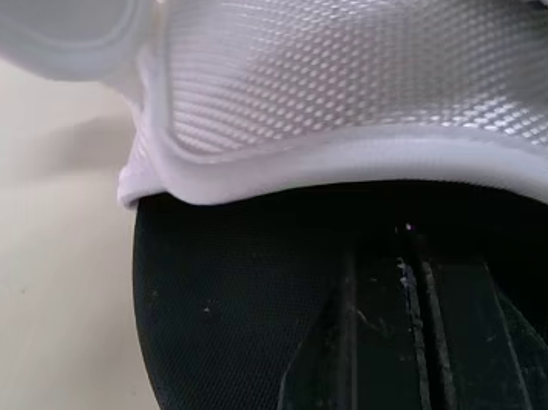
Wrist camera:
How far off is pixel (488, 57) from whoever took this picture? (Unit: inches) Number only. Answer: 2.9
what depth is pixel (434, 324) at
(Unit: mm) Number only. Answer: 65
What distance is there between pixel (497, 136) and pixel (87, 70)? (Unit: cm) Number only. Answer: 6.8
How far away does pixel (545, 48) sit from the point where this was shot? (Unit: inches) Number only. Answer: 2.9
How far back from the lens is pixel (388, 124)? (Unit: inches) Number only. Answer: 2.8
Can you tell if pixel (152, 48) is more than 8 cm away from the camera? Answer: yes
